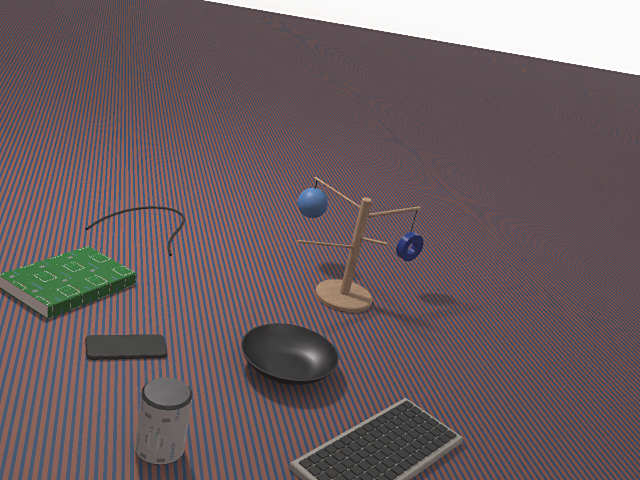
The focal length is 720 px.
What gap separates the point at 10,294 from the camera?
55.04 inches

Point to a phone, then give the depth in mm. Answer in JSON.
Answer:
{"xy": [125, 347], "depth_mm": 1305}

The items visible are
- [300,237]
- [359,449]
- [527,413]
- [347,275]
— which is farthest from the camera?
[300,237]

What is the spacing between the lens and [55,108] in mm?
2466

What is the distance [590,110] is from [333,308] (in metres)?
3.45

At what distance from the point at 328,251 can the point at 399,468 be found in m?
0.80

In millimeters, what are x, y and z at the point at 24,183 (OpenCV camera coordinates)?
(-764, -146, 1871)

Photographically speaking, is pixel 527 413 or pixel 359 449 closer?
pixel 359 449

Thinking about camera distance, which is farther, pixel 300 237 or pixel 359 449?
pixel 300 237

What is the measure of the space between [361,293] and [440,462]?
53.0 cm

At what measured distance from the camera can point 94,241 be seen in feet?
5.45

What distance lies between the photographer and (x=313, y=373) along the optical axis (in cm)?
135.3

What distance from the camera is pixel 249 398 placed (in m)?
1.26

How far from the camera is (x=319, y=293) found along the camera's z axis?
162.1 cm

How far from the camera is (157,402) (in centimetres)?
103.1

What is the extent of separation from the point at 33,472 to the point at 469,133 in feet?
8.77

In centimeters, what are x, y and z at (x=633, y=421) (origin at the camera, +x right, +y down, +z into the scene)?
(62.0, 35.9, 143.1)

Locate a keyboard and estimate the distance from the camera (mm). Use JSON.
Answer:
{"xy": [381, 447], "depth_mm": 1184}

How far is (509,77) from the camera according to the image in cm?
501.0
